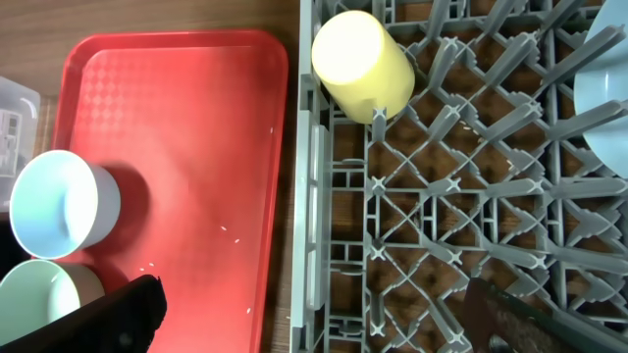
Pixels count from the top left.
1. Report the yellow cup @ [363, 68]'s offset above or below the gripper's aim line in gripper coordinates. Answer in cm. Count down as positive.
-4.6
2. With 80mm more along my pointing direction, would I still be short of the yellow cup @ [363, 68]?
yes
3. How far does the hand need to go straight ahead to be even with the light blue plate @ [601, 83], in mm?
197
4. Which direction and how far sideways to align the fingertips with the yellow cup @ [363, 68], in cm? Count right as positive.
3.7
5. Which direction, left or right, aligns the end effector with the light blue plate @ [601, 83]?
right
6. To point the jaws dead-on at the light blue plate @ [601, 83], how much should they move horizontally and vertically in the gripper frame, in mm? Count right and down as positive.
237, -32
